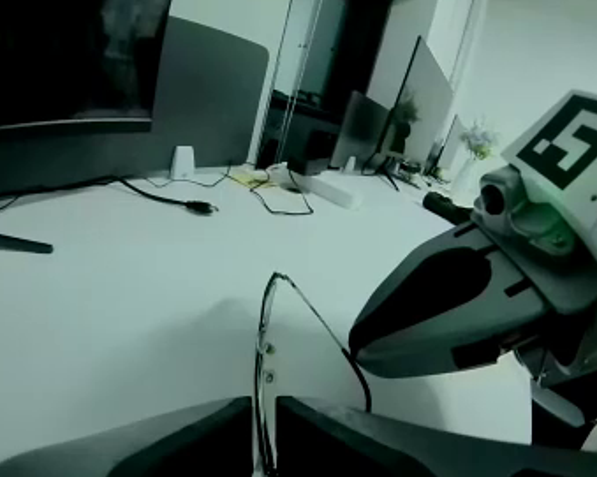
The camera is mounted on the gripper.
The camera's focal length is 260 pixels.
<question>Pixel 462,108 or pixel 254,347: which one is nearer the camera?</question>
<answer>Pixel 254,347.</answer>
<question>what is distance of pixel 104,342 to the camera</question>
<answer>Depth: 14.7 centimeters.</answer>
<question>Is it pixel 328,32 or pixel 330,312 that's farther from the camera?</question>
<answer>Looks like pixel 328,32.</answer>
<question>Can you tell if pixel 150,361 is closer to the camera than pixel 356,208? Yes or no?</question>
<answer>yes</answer>
